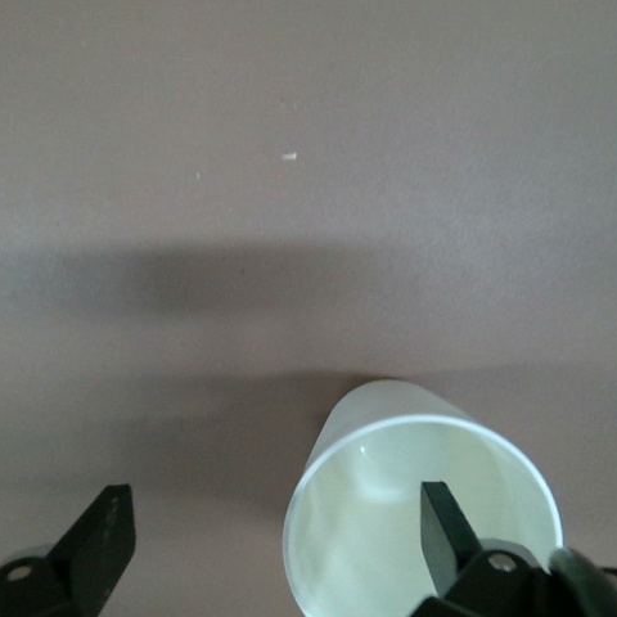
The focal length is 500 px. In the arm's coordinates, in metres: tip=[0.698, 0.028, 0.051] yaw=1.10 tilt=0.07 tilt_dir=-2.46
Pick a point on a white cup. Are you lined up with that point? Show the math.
White cup: pixel (392, 436)
Where the gripper would land: (290, 436)
Offset right in the image ≈ 0.044 m
Offset up in the image ≈ 0.001 m
Image right, in the arm's axes = (cos(yaw), sin(yaw)) = (cos(1.10), sin(1.10)) = (0.454, 0.891)
Image up, in the arm's axes = (-sin(yaw), cos(yaw)) = (-0.891, 0.454)
Move = offset right * image right + offset up * image up = 0.044 * (0.454, 0.891) + 0.001 * (-0.891, 0.454) = (0.019, 0.040) m
Goal = tip + move = (0.698, 0.028) + (0.019, 0.040) = (0.717, 0.068) m
Distance to move = sqrt(0.019^2 + 0.040^2) = 0.044 m
Lined up (within 0.02 m)? 0.044 >= 0.02, so no
